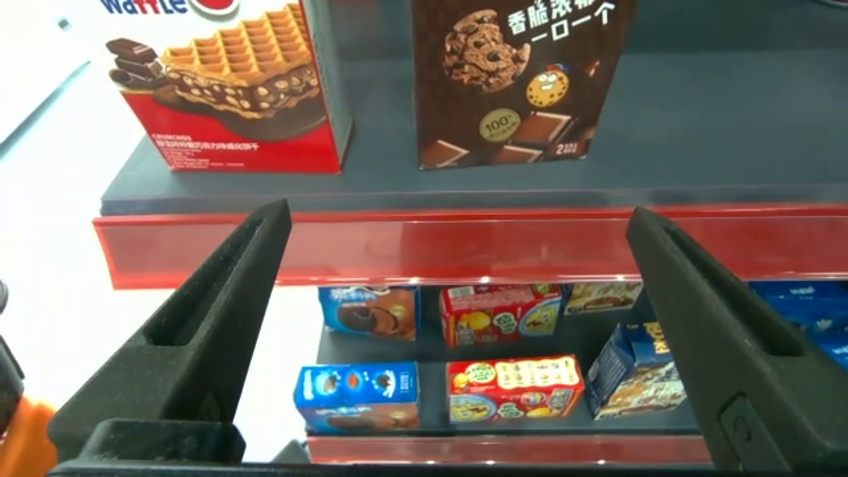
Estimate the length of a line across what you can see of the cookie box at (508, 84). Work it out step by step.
Real span ≈ 8.1 cm
Opposite edges: (416, 84), (610, 84)
Span in pixels = 610 - 416 = 194 px
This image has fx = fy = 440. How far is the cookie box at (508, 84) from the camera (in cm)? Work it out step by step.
Depth = focal length * real span / span in pixels = 440 * 8.1 / 194 = 18.4 cm
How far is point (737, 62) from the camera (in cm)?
27.0
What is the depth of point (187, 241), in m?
0.211
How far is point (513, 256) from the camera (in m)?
0.210
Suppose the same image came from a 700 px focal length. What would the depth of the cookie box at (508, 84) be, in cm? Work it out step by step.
Depth = focal length * real span / span in pixels = 700 * 8.1 / 194 = 29.2 cm
